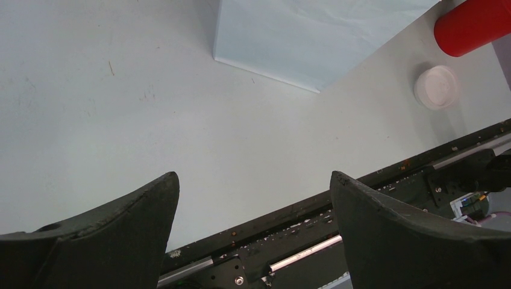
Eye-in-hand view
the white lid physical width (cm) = 9.9
